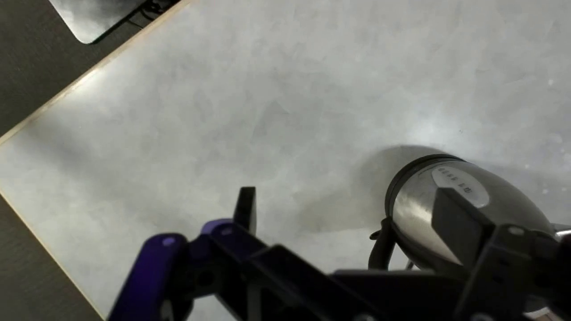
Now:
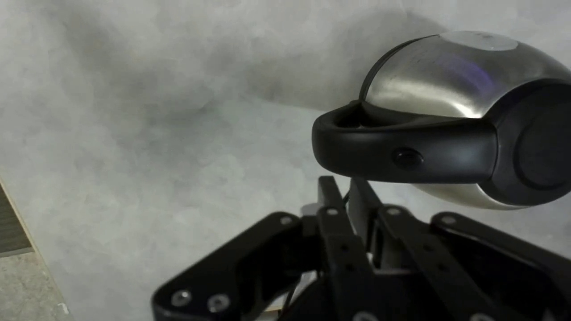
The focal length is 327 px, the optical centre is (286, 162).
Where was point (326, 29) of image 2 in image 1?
[344, 172]
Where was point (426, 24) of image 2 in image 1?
[417, 148]
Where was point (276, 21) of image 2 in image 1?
[307, 178]
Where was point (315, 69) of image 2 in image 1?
[345, 201]
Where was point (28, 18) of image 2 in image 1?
[129, 226]
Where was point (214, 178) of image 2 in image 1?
hidden
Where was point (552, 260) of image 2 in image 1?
on the gripper
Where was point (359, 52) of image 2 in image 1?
[374, 180]
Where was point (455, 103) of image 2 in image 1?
hidden
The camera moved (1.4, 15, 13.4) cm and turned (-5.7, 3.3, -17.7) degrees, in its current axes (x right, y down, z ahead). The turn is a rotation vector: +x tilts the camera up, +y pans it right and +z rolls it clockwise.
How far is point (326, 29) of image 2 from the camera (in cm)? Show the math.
In image 1: (344, 172)
Lens distortion: small
With the camera's turn undone = (344, 172) rotated by (5.7, -3.3, 17.7) degrees = (324, 154)
Disparity in y = 154 - 29 = 125 px
Pixels from centre = 154 - 162 = -8 px
Depth = (focal length * move down - pixels from centre * move ahead) / disparity = (327 * 15 - (-8) * 13.4) / 125 = (4905 - (-107.2)) / 125 = 5012.2 / 125 = 40.1 cm
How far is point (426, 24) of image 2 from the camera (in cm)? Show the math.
In image 1: (417, 148)
Lens distortion: small
With the camera's turn undone = (417, 148) rotated by (5.7, -3.3, 17.7) degrees = (399, 153)
Disparity in y = 153 - 24 = 129 px
Pixels from centre = 153 - 162 = -9 px
Depth = (focal length * move down - pixels from centre * move ahead) / disparity = (327 * 15 - (-9) * 13.4) / 129 = (4905 - (-120.6)) / 129 = 5025.6 / 129 = 39.0 cm
